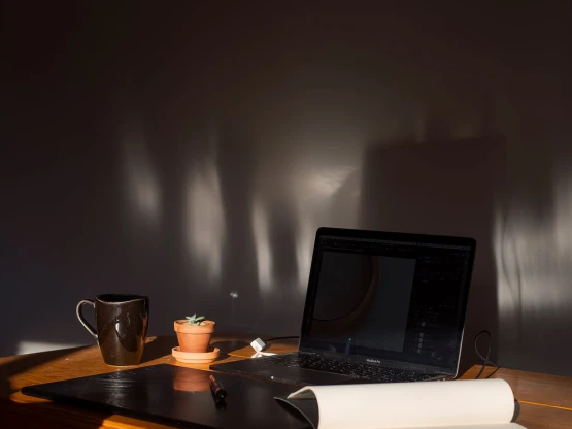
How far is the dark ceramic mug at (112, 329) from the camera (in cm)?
166.7
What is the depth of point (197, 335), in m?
1.744
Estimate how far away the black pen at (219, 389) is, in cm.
131.3
